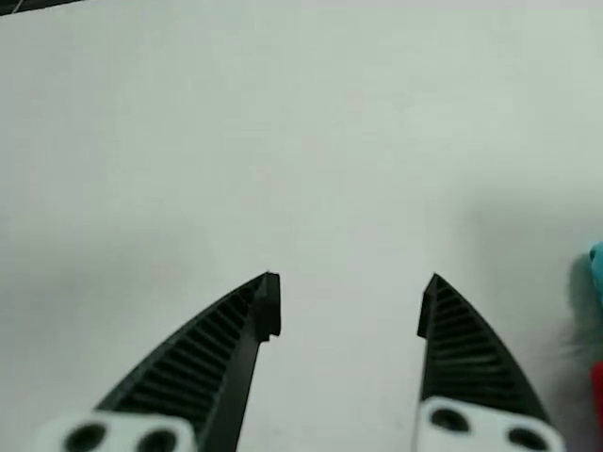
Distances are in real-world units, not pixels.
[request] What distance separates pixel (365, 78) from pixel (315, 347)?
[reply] 7.3 inches
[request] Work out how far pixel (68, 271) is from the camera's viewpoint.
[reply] 10.0 inches
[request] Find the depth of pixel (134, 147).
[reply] 10.9 inches
